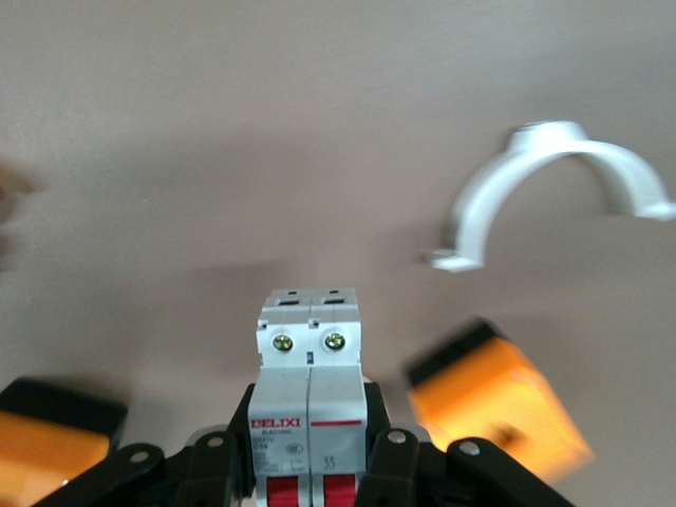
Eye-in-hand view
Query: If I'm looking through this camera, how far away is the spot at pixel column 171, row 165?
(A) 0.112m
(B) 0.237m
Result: (B)
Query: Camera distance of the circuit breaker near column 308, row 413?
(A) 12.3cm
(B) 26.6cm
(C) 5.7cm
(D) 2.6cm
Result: (A)
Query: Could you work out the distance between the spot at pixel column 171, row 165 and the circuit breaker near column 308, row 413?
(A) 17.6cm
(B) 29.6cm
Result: (A)
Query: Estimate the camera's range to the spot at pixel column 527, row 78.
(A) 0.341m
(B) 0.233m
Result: (B)
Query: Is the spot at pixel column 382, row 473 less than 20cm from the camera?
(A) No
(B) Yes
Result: (B)
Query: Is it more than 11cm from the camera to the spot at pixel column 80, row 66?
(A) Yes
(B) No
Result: (A)
